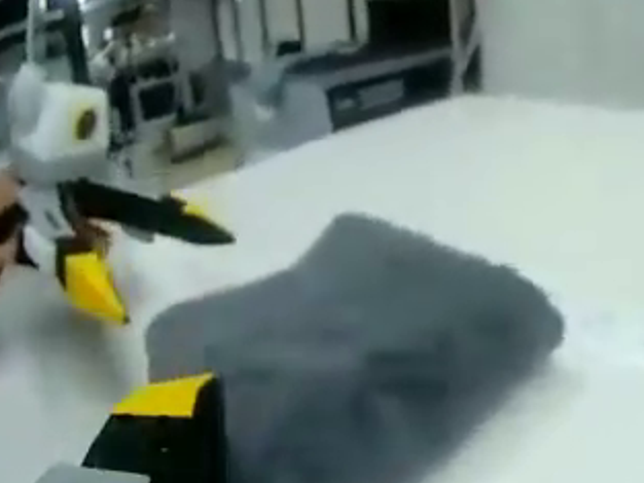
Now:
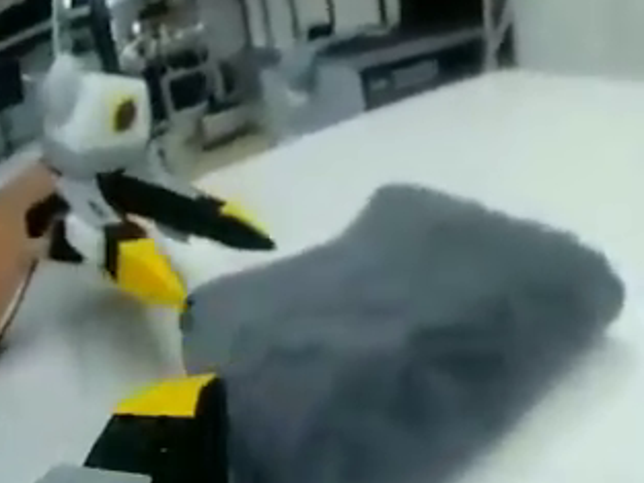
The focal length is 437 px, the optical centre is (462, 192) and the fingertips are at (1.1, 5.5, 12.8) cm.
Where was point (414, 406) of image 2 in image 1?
[365, 427]
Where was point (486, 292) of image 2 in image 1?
[434, 321]
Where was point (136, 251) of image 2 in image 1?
[80, 266]
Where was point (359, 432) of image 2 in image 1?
[315, 449]
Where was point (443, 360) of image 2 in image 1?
[392, 385]
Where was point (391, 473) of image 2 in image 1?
out of view
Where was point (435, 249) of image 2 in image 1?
[387, 279]
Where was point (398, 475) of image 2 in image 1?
out of view
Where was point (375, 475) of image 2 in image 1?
out of view
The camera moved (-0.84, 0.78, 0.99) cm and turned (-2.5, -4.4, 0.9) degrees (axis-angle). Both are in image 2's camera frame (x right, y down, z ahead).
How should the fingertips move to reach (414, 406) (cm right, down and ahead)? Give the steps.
Same point in image 1: (365, 427)
Lens distortion: too large to triangulate
Estimated depth ≈ 15.4 cm
Right of the camera ≈ -1.9 cm
Down from the camera ≈ 8.3 cm
From the fingertips = (right, down, depth) - fingertips = (-1.9, 8.3, 15.4) - (1.1, 5.5, 12.8) = (-3.0, 2.8, 2.6) cm
Between the fingers? no
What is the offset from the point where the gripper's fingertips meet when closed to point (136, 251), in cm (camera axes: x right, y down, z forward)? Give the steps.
Same point in image 1: (80, 266)
Lens distortion: too large to triangulate
Estimated depth ≈ 19.7 cm
Right of the camera ≈ -18.6 cm
Down from the camera ≈ 3.4 cm
From the fingertips = (right, down, depth) - fingertips = (-18.6, 3.4, 19.7) - (1.1, 5.5, 12.8) = (-19.7, -2.1, 6.9) cm
Between the fingers? no
